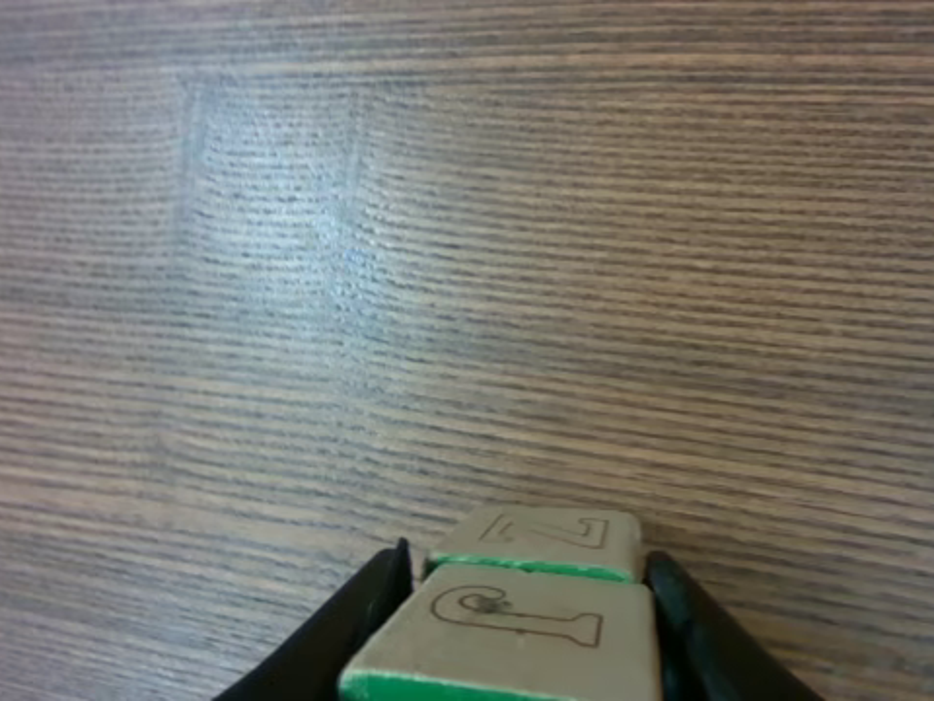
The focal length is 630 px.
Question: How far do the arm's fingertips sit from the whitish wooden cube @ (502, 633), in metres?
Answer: The whitish wooden cube @ (502, 633) is 0.026 metres away.

